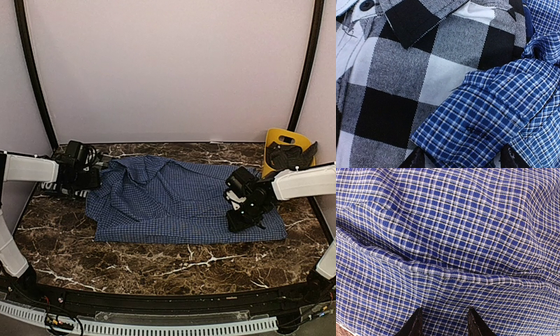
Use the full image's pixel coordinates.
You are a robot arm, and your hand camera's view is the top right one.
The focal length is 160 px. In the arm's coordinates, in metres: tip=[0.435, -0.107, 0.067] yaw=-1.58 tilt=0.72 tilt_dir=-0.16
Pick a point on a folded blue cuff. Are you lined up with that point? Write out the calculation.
Folded blue cuff: at (486, 110)
Going straight down, the gripper lands at: (463, 152)
Error right in the image: about 0.013 m
Error up in the image: about 0.028 m
Image right, in the arm's axes = (cos(yaw), sin(yaw)) = (cos(-1.58), sin(-1.58)) = (-0.009, -1.000)
Image up, in the arm's axes = (-sin(yaw), cos(yaw)) = (1.000, -0.009)
Move = error right * image right + error up * image up = 0.013 * (-0.009, -1.000) + 0.028 * (1.000, -0.009) = (0.028, -0.013) m
Target = tip + move = (0.435, -0.107) + (0.028, -0.013) = (0.463, -0.120) m
Length of the move = sqrt(0.028^2 + (-0.013)^2) = 0.031 m
Lined up (within 0.02 m)? 0.031 >= 0.02, so no
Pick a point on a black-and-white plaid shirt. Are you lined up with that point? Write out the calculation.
Black-and-white plaid shirt: at (395, 51)
Going straight down, the gripper lands at: (463, 152)
Error right in the image: about -0.046 m
Error up in the image: about 0.067 m
Image right, in the arm's axes = (cos(yaw), sin(yaw)) = (cos(-1.58), sin(-1.58)) = (-0.009, -1.000)
Image up, in the arm's axes = (-sin(yaw), cos(yaw)) = (1.000, -0.009)
Move = error right * image right + error up * image up = -0.046 * (-0.009, -1.000) + 0.067 * (1.000, -0.009) = (0.067, 0.045) m
Target = tip + move = (0.435, -0.107) + (0.067, 0.045) = (0.502, -0.062) m
Length of the move = sqrt(0.067^2 + 0.045^2) = 0.081 m
Lined up (within 0.02 m)? 0.081 >= 0.02, so no
